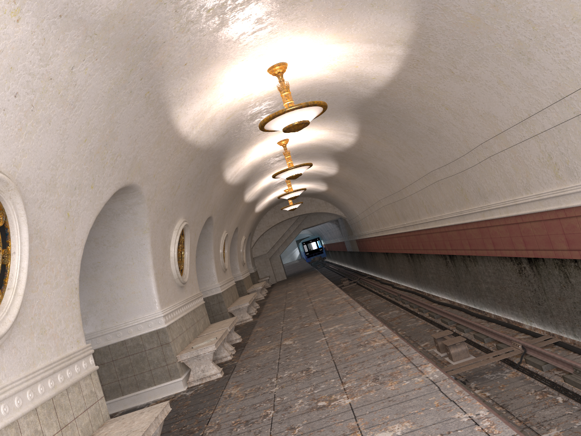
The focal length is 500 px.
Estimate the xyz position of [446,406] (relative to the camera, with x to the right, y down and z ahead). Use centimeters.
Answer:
(120, 145, 387)

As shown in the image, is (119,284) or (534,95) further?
(119,284)

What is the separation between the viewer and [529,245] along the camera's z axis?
7.60 metres

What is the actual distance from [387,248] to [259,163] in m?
7.73

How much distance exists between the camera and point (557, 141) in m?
5.94

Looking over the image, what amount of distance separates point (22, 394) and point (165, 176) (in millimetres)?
4209

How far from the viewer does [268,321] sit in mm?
12263

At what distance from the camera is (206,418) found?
221 inches

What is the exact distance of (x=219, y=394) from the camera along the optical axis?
6.51 meters

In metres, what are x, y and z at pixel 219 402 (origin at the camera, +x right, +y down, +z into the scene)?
(-0.86, 2.24, 6.10)

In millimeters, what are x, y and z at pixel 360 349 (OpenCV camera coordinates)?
(912, 1710, 6551)

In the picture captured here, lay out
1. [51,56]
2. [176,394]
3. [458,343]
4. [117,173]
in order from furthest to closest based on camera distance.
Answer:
[458,343], [176,394], [117,173], [51,56]

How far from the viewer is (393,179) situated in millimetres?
13388

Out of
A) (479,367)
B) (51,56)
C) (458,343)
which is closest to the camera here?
(51,56)

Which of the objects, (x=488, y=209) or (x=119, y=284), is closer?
(x=119, y=284)

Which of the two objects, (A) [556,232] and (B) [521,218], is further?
(B) [521,218]

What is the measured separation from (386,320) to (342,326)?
5.70m

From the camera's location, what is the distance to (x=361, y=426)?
13.2 feet

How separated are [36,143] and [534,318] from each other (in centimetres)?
793

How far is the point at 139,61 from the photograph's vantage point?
4665 mm

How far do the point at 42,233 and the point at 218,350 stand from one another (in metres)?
5.20

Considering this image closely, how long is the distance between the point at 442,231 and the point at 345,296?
280 centimetres

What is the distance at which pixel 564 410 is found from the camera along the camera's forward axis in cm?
567
